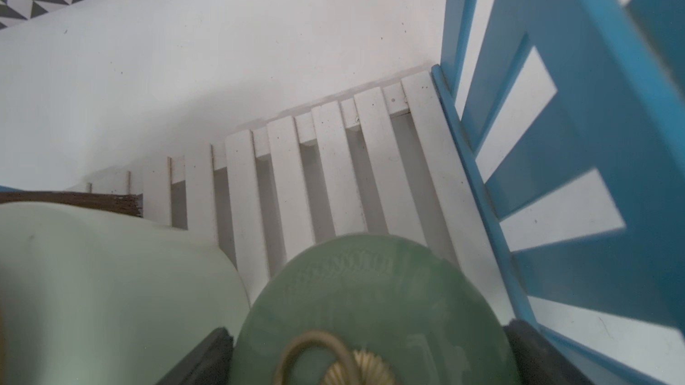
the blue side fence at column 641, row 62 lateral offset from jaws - right: 0.052 metres
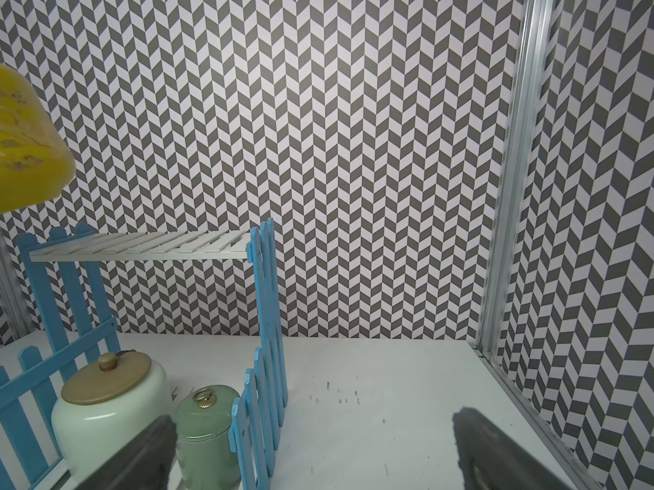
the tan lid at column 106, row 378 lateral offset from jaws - left: 0.245 metres
